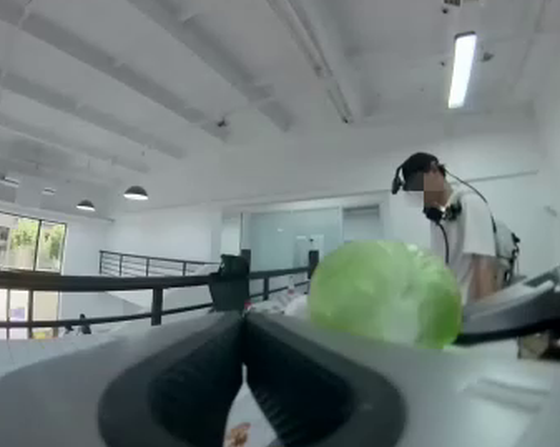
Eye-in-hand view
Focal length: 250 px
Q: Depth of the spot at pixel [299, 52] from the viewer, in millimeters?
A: 2516 mm
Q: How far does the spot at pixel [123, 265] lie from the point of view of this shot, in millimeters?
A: 5755 mm
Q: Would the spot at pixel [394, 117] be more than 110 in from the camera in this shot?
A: yes
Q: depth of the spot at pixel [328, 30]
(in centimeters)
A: 247.0 cm
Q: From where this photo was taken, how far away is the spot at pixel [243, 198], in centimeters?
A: 486.0 cm
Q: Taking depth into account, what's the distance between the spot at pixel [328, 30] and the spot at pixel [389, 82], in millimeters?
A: 1462 mm
